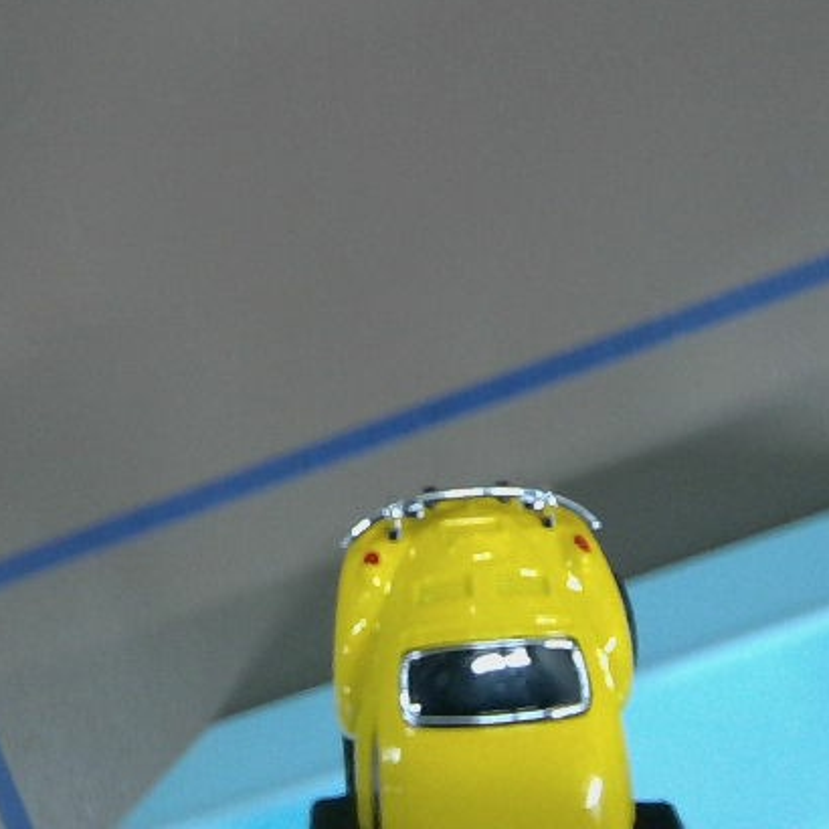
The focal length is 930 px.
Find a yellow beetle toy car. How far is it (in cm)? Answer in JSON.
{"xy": [449, 749], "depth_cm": 12.9}
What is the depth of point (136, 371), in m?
0.343
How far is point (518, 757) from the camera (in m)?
0.127
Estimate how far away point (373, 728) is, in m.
0.134
